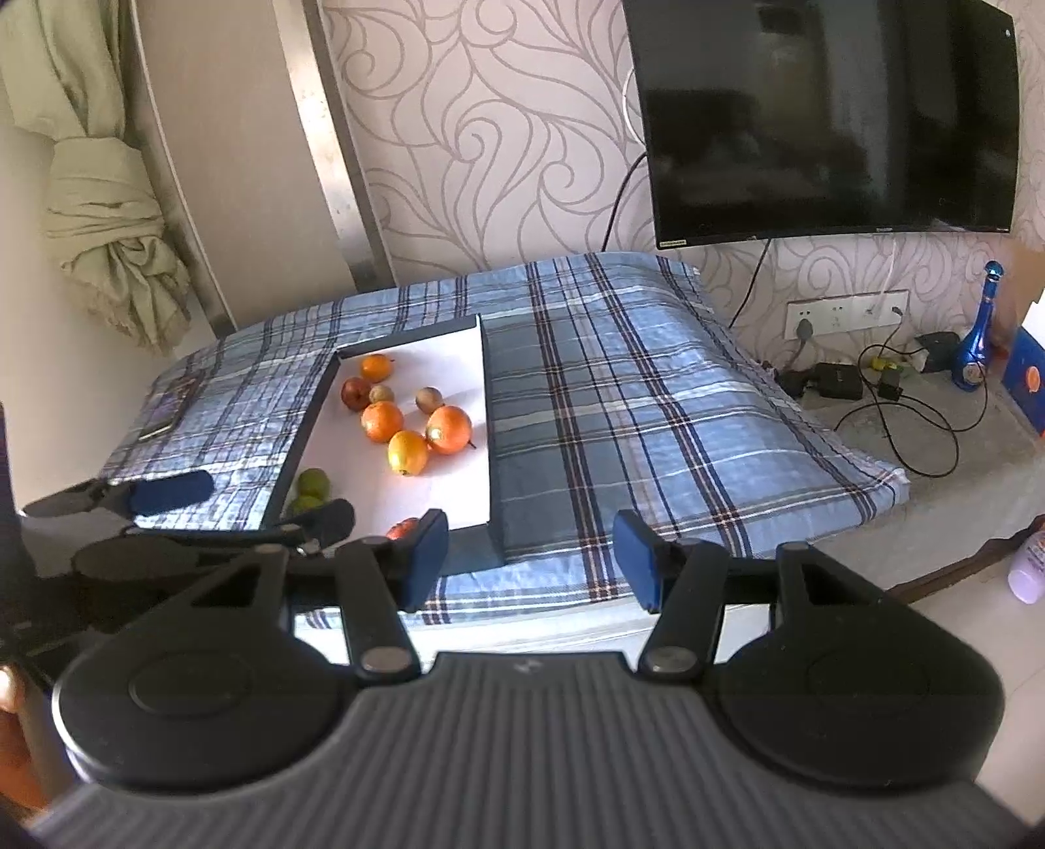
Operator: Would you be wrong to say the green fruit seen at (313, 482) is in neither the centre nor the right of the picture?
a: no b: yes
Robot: a: no
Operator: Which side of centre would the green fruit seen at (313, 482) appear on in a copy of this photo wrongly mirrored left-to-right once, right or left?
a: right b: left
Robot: a: right
